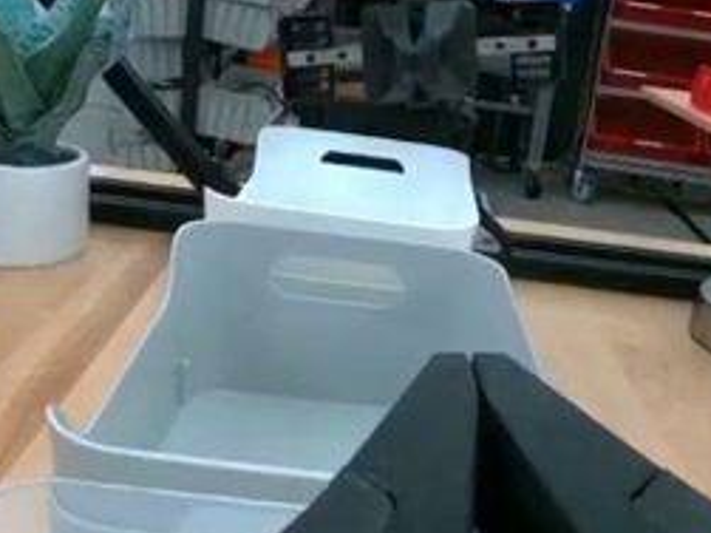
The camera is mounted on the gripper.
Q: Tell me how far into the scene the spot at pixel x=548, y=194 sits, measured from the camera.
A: Somewhere near 381.9 cm.
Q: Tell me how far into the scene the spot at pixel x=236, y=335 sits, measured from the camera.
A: Somewhere near 40.9 cm.
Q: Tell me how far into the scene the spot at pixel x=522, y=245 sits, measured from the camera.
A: Somewhere near 78.2 cm.
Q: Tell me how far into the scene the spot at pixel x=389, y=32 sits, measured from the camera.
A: Somewhere near 55.3 cm.
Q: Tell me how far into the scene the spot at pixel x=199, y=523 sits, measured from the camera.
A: Somewhere near 22.2 cm.
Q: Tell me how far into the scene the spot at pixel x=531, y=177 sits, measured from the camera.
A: Somewhere near 371.6 cm.
